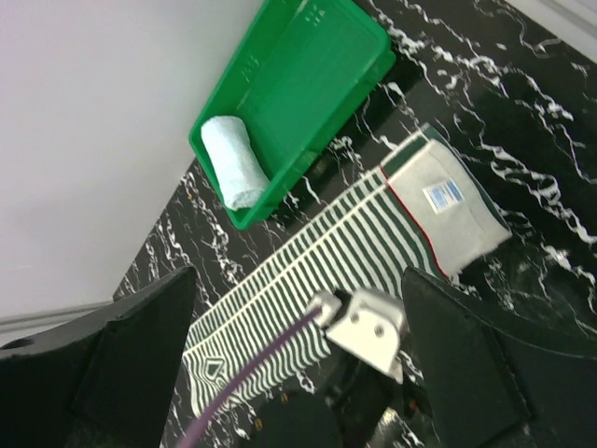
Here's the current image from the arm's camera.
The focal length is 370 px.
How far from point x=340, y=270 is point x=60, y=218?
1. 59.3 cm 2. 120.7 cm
1
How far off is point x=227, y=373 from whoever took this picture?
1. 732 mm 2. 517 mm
1
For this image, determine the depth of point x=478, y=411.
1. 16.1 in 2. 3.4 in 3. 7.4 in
2
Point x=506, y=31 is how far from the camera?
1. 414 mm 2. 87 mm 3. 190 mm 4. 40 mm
1
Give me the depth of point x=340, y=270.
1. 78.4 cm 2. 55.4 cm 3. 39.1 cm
2
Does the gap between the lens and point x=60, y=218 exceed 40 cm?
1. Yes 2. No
1
